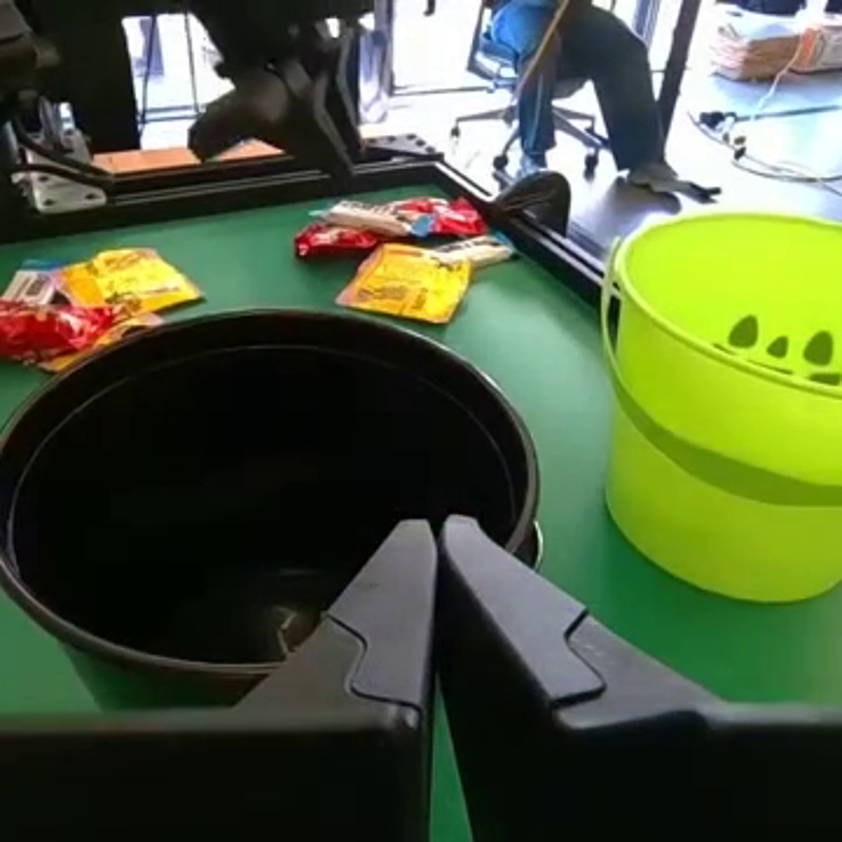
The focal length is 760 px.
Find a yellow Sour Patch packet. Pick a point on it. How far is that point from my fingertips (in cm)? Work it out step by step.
Where the fingertips would meet: pixel (445, 551), depth ≈ 10.9 cm
Yellow Sour Patch packet: pixel (410, 284), depth ≈ 50.9 cm
Forward = object depth - fingertip depth = 50.9 - 10.9 = 40.0 cm
Right of the fingertips ≈ 1.5 cm
Down from the fingertips ≈ -11.1 cm
Total distance = √(forward² + right² + down²) = √(40.0² + 1.5² + (-11.1)²) = 41.5 cm
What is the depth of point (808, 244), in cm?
33.6
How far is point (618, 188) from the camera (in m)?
3.185
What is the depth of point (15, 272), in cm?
52.8
